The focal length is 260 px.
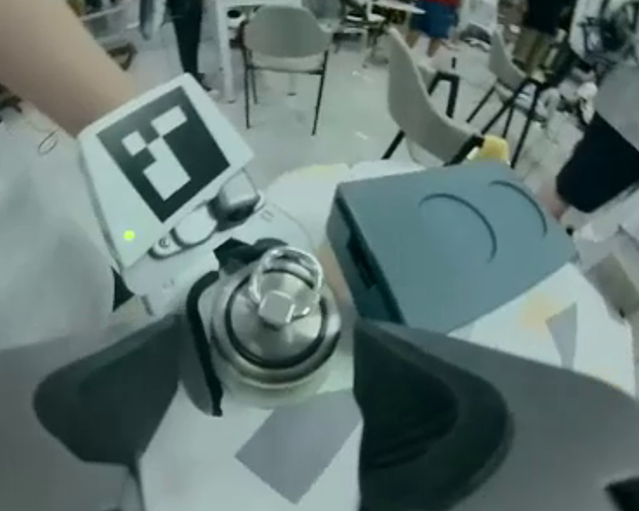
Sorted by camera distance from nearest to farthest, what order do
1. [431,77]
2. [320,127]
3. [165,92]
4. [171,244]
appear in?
[165,92] < [171,244] < [431,77] < [320,127]

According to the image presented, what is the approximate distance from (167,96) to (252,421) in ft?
0.77

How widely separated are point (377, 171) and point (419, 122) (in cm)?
47.0

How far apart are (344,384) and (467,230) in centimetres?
17.2

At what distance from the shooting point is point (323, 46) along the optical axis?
1.00 metres

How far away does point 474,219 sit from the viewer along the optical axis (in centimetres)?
24.3

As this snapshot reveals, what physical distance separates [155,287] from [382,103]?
2.22m

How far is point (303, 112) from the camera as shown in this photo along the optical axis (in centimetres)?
164.4

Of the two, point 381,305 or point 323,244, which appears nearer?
point 381,305

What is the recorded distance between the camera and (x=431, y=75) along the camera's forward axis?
0.88 m

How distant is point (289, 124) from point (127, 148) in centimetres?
167.4

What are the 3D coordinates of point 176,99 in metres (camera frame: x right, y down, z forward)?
(-0.070, -0.076, 0.100)

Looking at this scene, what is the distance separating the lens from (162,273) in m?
0.13

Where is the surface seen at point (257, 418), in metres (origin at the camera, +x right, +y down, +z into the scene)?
(-0.044, 0.132, 0.199)

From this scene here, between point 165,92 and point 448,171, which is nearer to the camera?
point 165,92

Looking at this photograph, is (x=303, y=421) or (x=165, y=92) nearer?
(x=165, y=92)

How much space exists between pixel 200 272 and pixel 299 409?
14.0 centimetres

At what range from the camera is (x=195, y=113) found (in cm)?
10.9

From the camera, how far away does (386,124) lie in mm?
1733

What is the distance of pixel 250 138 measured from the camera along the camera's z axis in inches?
56.41

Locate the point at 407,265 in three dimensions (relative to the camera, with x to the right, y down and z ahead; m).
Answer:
(0.068, 0.009, 0.206)

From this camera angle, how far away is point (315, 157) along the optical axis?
56.93 inches

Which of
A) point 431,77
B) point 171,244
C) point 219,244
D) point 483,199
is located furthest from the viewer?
point 431,77
